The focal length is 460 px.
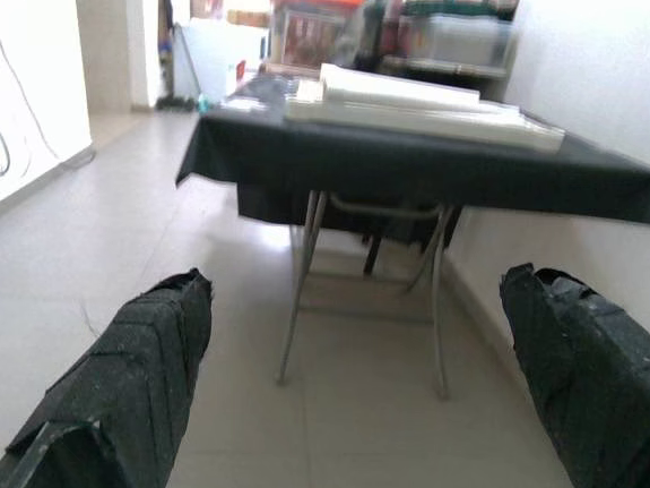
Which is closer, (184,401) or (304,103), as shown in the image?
(184,401)

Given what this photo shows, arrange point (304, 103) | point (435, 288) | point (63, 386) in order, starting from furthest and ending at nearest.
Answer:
point (435, 288)
point (304, 103)
point (63, 386)

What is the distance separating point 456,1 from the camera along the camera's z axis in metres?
1.400

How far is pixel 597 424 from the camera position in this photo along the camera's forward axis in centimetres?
7.2

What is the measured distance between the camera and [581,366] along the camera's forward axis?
75 mm

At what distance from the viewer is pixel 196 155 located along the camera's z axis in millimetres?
734

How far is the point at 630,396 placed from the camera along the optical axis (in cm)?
6.5

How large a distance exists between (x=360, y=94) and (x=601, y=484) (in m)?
0.821

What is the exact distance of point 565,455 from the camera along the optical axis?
0.083 meters

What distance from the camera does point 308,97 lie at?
839mm

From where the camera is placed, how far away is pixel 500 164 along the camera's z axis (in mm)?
787

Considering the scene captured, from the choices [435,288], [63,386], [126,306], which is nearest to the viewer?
[63,386]

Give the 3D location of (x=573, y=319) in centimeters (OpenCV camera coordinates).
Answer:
(4.2, 1.3, 7.9)

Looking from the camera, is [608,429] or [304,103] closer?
[608,429]

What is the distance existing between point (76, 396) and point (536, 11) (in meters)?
1.587

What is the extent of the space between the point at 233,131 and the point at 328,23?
3.798 ft

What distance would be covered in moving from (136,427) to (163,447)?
0.012m

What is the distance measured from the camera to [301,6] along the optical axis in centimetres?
167.9

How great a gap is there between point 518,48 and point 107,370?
1610 millimetres

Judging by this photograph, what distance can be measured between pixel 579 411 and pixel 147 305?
7.6cm

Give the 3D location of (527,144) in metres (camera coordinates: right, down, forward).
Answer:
(0.376, -0.185, 0.859)

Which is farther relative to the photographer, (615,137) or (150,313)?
(615,137)

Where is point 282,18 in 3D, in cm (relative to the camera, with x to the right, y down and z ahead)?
(-16.0, -83.7, 170.0)
